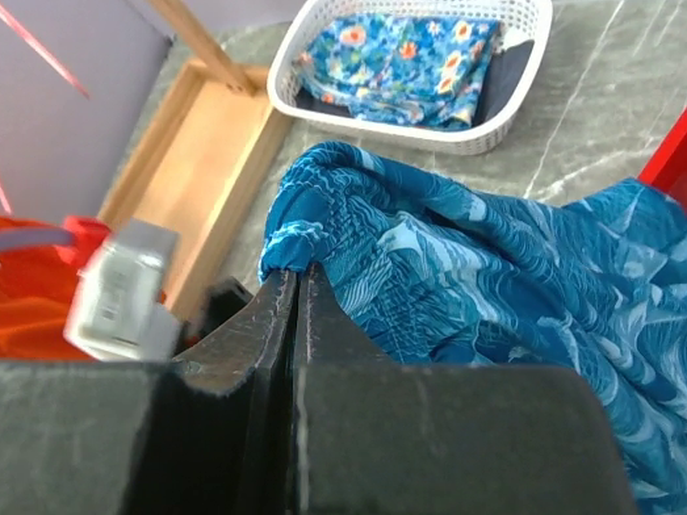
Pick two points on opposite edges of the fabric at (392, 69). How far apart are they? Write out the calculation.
Real span: about 26.3 cm
Opposite edges: (296, 64), (483, 75)
Span in the image = sqrt((483 - 296)^2 + (75 - 64)^2) = 187 px
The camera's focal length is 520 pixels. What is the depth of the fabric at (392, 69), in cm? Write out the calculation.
Distance from the camera = focal length * real span / span in the image = 520 * 26.3 / 187 = 73.1 cm
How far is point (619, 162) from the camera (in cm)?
57.4
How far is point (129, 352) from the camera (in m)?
0.20
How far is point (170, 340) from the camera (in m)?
0.22
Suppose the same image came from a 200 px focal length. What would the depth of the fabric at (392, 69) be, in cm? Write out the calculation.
Distance from the camera = focal length * real span / span in the image = 200 * 26.3 / 187 = 28.1 cm
